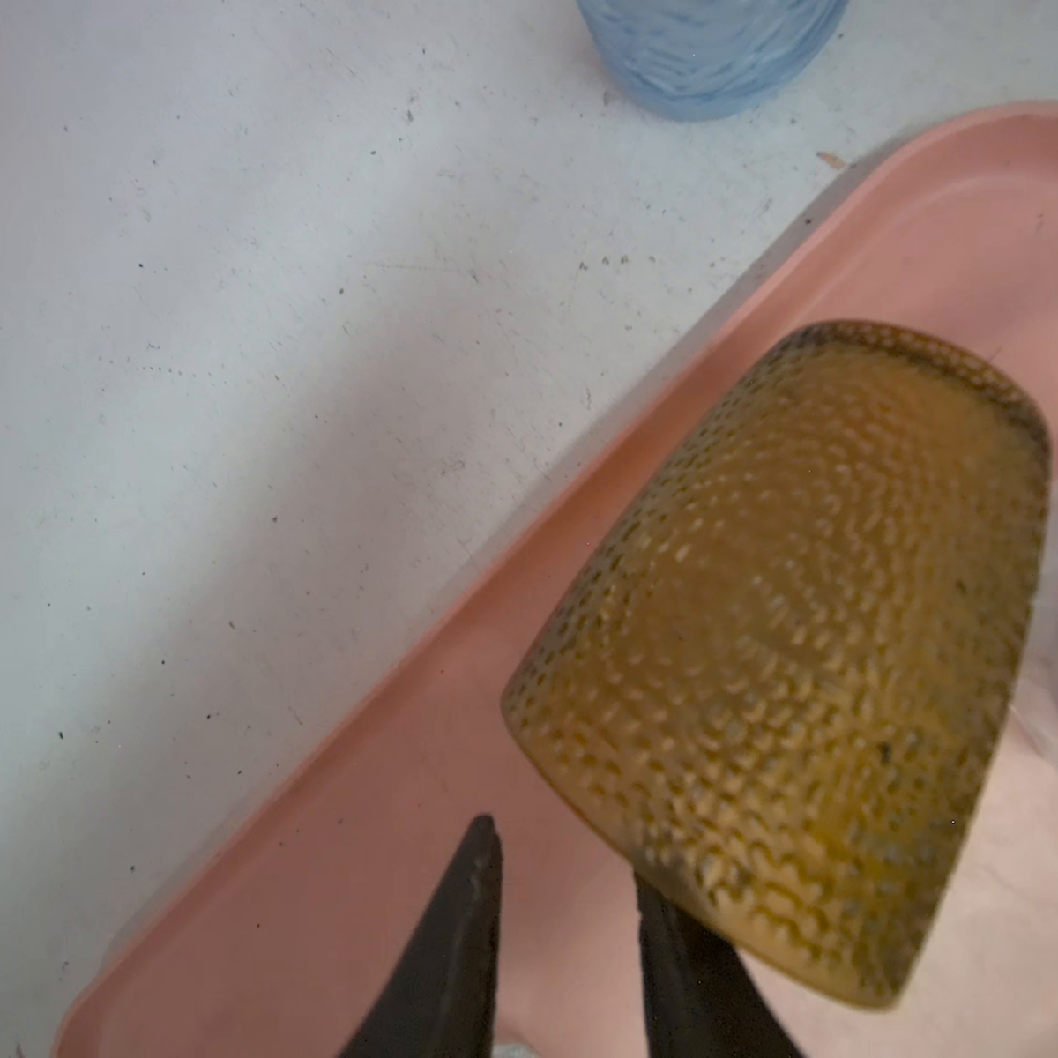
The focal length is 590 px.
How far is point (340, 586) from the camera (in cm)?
18.1
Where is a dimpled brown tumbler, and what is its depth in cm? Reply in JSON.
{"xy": [846, 578], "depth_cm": 7.6}
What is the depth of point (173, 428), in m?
0.207
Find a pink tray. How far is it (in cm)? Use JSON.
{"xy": [1040, 236], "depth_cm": 12.5}
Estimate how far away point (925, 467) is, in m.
0.082
